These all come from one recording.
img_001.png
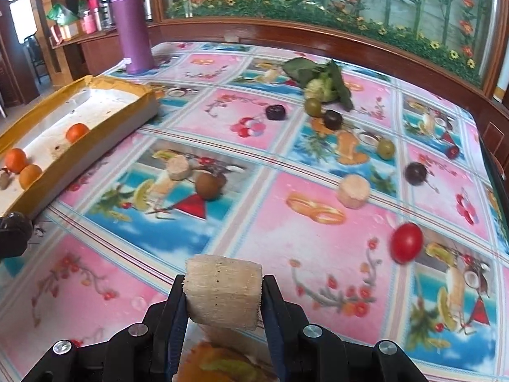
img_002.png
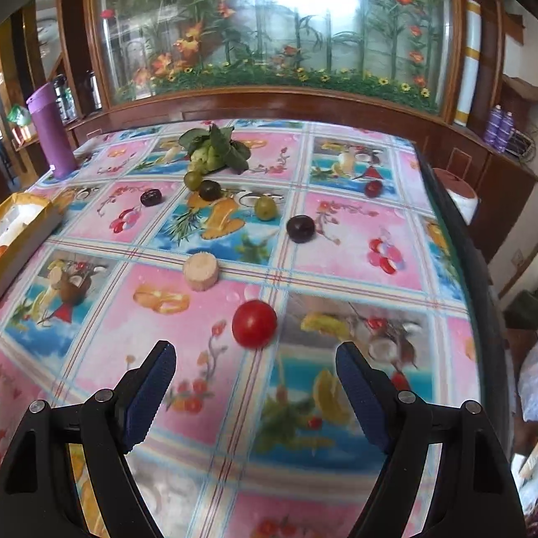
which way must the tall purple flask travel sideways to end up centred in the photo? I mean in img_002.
right
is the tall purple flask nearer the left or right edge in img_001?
left
